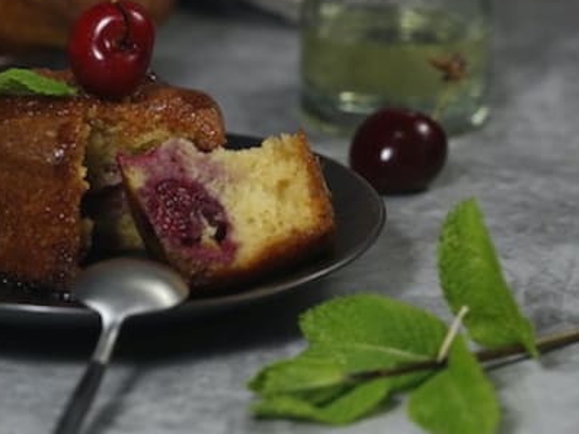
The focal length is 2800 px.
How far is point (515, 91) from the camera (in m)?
0.971
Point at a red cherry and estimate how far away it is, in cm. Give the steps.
Location: (111, 47)
Edge pixels: (96, 95), (127, 0)
Size in pixels = √((127 - 96)² + (95 - 0)²) = 100 px
Actual size ≈ 2.7 cm
Distance from the camera = focal length × actual size / size in pixels = 2800 × 2.7 / 100 = 75.6 cm
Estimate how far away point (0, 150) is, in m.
0.735
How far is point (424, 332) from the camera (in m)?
0.681
